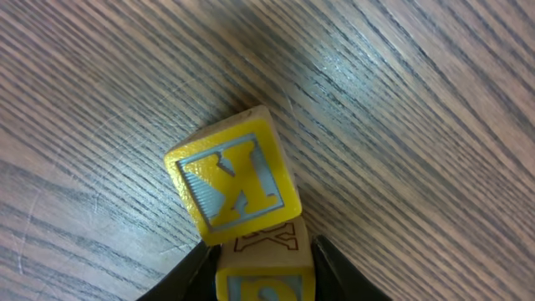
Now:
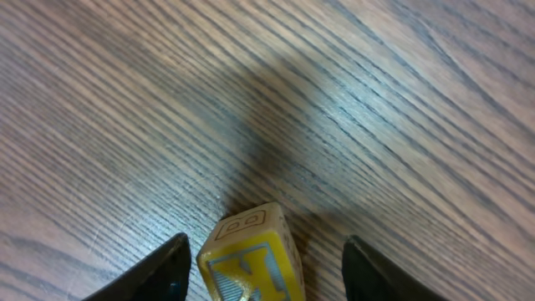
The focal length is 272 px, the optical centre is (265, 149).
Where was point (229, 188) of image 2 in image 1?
[226, 93]
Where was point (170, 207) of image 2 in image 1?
[152, 115]
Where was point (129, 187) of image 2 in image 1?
[100, 88]
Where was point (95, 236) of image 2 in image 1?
[59, 148]
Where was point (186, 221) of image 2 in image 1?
[172, 132]
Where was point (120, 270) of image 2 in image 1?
[93, 190]
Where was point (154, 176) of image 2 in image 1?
[132, 73]
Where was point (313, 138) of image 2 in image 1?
[334, 33]
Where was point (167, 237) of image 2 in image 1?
[149, 151]
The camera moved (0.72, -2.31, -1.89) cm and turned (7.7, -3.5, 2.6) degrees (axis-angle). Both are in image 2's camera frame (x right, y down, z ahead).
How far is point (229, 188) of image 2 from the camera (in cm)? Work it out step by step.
Same point in image 1: (226, 93)
Lens distortion: small
Without the rotation = (226, 93) rotated by (-7.7, 3.5, -2.6) degrees = (242, 132)
Disparity in y = 132 - 188 = -56 px
Pixels from centre = 132 - 149 = -17 px
Depth = (focal length * move down - pixels from centre * move ahead) / disparity = (272 * (-2.31) - (-17) * (-1.89)) / (-56) = (-628.32 - 32.13) / (-56) = -660.45 / (-56) = 11.8 cm
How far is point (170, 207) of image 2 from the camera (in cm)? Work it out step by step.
Same point in image 1: (152, 115)
Lens distortion: small
Without the rotation = (152, 115) rotated by (-7.7, 3.5, -2.6) degrees = (171, 157)
Disparity in y = 157 - 207 = -50 px
Pixels from centre = 157 - 149 = 8 px
Depth = (focal length * move down - pixels from centre * move ahead) / disparity = (272 * (-2.31) - 8 * (-1.89)) / (-50) = (-628.32 - (-15.12)) / (-50) = -613.2 / (-50) = 12.3 cm
